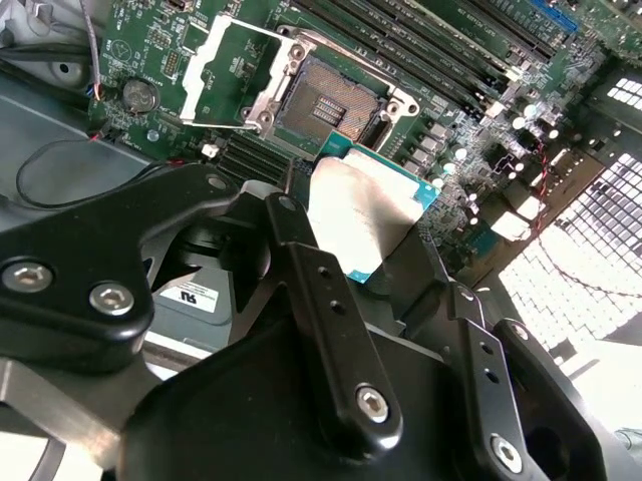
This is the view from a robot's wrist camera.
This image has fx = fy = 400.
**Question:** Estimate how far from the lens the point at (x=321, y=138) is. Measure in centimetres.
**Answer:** Around 27.1 centimeters

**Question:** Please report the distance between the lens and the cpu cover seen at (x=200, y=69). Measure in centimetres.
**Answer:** Around 20.0 centimeters

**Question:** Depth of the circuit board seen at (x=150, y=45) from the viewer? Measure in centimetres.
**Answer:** Around 24.2 centimeters

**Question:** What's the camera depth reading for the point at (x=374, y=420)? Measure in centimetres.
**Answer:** Around 6.1 centimeters

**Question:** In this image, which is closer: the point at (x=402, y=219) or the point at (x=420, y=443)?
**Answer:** The point at (x=420, y=443)

